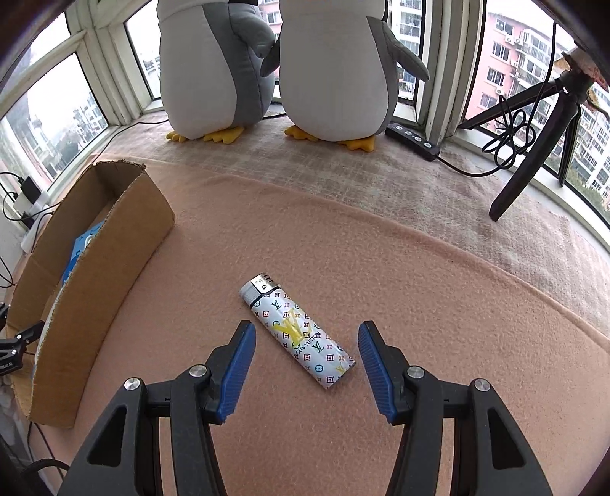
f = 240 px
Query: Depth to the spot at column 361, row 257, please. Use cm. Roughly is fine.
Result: Looks like 16 cm.
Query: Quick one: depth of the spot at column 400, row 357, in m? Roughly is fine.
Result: It's roughly 0.08 m from the lens.
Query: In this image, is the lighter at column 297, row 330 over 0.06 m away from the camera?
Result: Yes.
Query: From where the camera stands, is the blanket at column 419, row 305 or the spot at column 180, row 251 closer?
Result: the blanket at column 419, row 305
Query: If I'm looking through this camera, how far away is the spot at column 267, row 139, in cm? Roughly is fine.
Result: I'd say 25 cm.
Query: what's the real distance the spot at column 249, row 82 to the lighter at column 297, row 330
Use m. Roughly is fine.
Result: About 0.27 m, straight-line.
